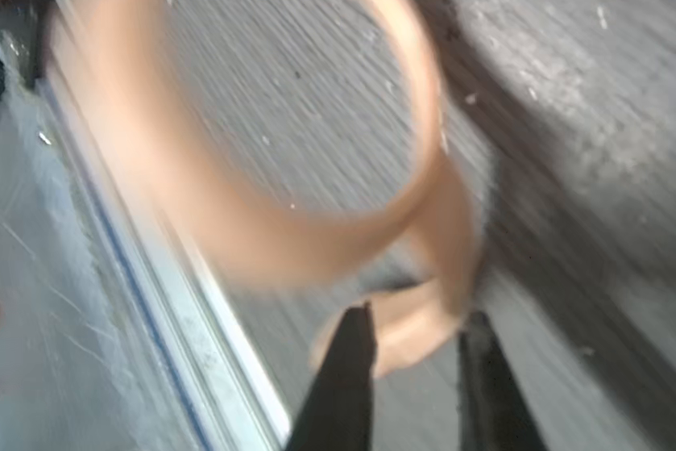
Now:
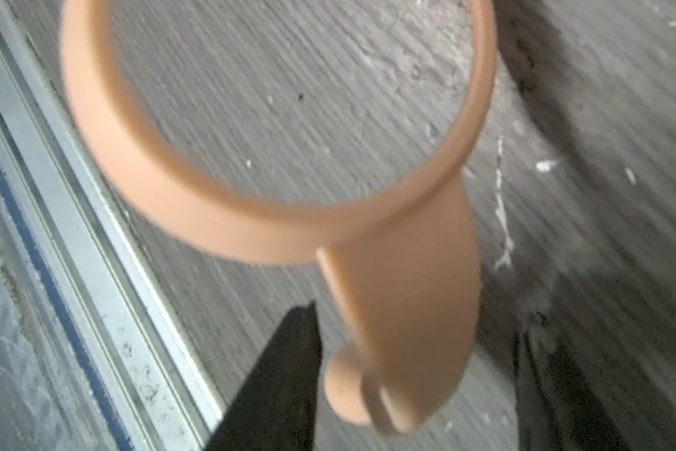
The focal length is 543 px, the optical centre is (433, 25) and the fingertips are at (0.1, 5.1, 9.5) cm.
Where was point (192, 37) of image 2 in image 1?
[219, 40]
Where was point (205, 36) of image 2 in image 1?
[228, 37]
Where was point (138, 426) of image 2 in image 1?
[199, 392]
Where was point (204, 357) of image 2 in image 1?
[247, 322]
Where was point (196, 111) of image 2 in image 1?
[226, 102]
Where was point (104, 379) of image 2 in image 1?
[171, 352]
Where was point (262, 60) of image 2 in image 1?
[269, 50]
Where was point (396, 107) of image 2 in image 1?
[364, 70]
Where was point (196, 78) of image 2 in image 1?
[224, 74]
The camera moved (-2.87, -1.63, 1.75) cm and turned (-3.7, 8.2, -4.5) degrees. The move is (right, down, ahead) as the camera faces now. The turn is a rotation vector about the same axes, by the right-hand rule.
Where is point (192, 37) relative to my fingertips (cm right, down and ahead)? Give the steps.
Same point in image 1: (219, 40)
Lens distortion: small
With the camera's turn undone = (219, 40) rotated by (3.7, -8.2, 4.5) degrees = (124, -17)
Disparity in x = 124 - 192 = -68 px
Pixels from centre = 124 - 433 = -309 px
Depth = (focal length * move right - pixels from centre * move ahead) / disparity = (543 * (-2.87) - (-309) * 1.75) / (-68) = (-1558.41 - (-540.75)) / (-68) = -1017.66 / (-68) = 15.0 cm
Right of the camera = (x - centre x) * depth / focal length = (192 - 433) * 15.0 / 543 = -6.7 cm
Down from the camera = (y - centre y) * depth / focal length = (37 - 25) * 15.0 / 543 = 0.3 cm
Offset = (right, down, depth) - fingertips = (-6.7, 0.3, 15.0) - (0.1, 5.1, 9.5) = (-6.8, -4.8, 5.5) cm
Between the fingers? no
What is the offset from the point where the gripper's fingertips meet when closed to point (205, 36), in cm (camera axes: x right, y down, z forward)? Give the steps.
Same point in image 1: (228, 37)
Lens distortion: small
With the camera's turn undone = (228, 37) rotated by (3.7, -8.2, 4.5) degrees = (134, -19)
Disparity in x = 134 - 205 = -71 px
Pixels from centre = 134 - 433 = -299 px
Depth = (focal length * move right - pixels from centre * move ahead) / disparity = (543 * (-2.87) - (-299) * 1.75) / (-71) = (-1558.41 - (-523.25)) / (-71) = -1035.16 / (-71) = 14.6 cm
Right of the camera = (x - centre x) * depth / focal length = (205 - 433) * 14.6 / 543 = -6.1 cm
Down from the camera = (y - centre y) * depth / focal length = (36 - 25) * 14.6 / 543 = 0.3 cm
Offset = (right, down, depth) - fingertips = (-6.1, 0.3, 14.6) - (0.1, 5.1, 9.5) = (-6.2, -4.8, 5.1) cm
Between the fingers? no
